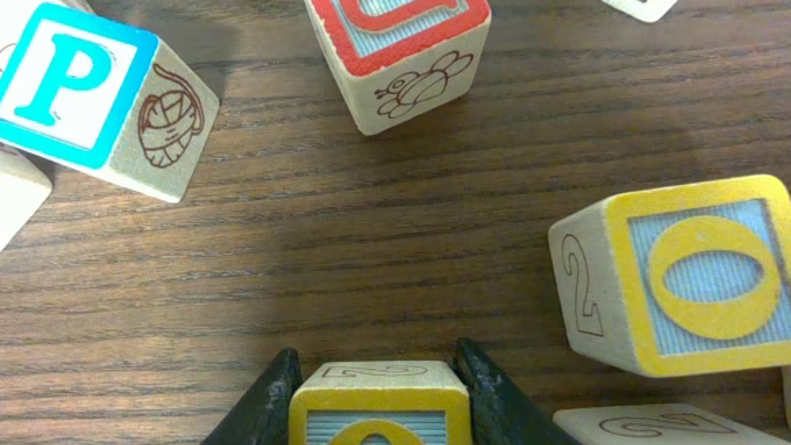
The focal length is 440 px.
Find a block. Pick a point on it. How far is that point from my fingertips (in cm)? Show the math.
Where the fingertips would meet: pixel (365, 384), depth ~ 9.5 cm
Block: pixel (680, 257), depth ~ 7.1 cm
Forward = object depth - fingertip depth = 7.1 - 9.5 = -2.4 cm
Right of the fingertips ~ 5.1 cm
Down from the fingertips ~ -2.9 cm
Total distance = sqrt(forward**2 + right**2 + down**2) = sqrt((-2.4)**2 + 5.1**2 + (-2.9)**2) = 6.3 cm
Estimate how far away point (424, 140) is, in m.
0.109
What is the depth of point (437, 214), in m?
0.106
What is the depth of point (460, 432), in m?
0.073
